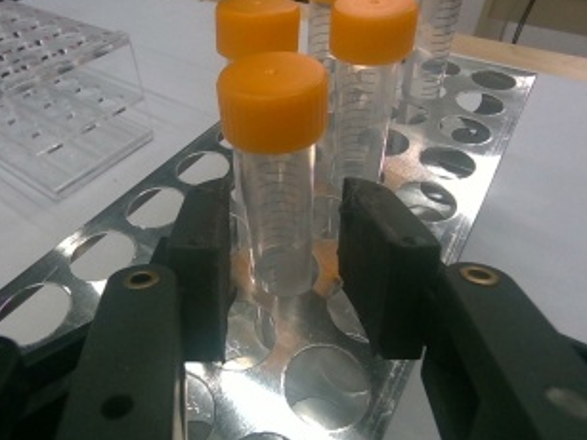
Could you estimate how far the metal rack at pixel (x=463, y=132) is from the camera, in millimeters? 162 mm
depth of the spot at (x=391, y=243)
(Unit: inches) 3.0 in
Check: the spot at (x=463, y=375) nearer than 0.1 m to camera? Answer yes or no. yes
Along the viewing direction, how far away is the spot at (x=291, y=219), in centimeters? 8.7 cm
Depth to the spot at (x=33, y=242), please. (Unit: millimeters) 212 mm
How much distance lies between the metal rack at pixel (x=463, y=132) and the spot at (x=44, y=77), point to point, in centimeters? 19.6 cm
